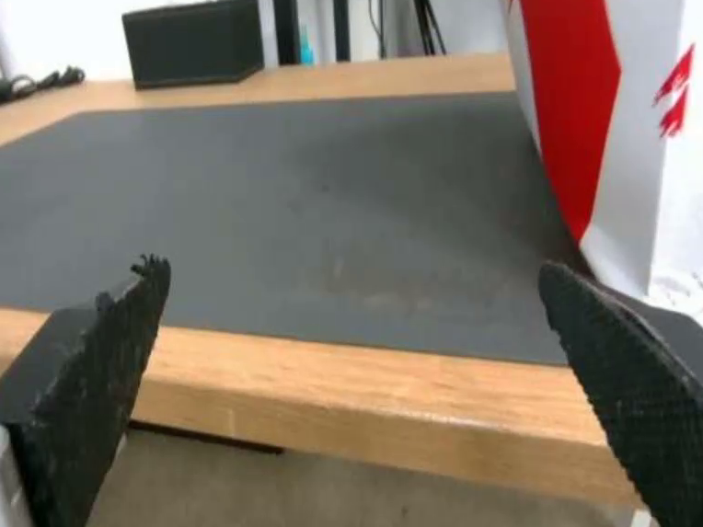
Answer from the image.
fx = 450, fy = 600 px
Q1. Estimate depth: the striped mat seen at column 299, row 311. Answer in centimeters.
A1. Not found

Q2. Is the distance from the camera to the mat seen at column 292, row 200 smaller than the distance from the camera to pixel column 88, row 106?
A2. Yes

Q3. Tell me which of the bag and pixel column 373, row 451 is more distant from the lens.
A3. pixel column 373, row 451

